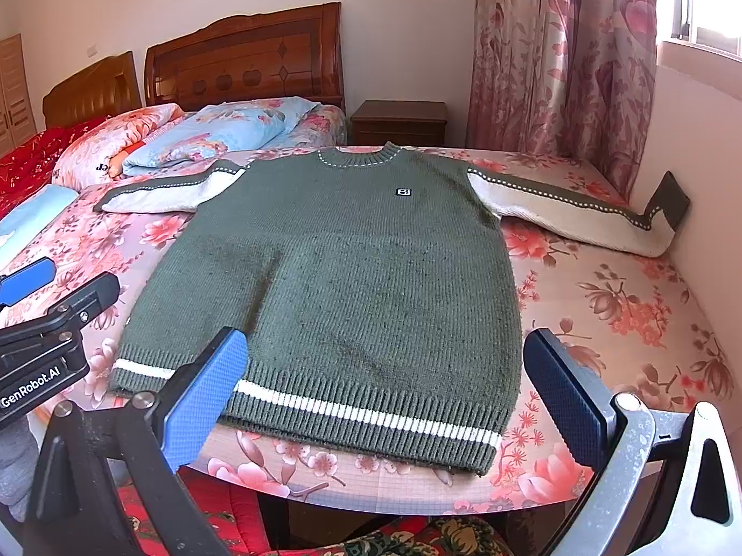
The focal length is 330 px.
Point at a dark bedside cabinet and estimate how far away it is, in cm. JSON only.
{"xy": [398, 122], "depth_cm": 157.7}
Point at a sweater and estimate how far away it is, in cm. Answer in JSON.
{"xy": [344, 281], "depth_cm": 33.1}
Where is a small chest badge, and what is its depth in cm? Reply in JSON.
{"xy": [404, 192], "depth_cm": 47.8}
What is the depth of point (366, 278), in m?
0.336
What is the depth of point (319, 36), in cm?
159.7
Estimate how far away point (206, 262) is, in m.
0.357
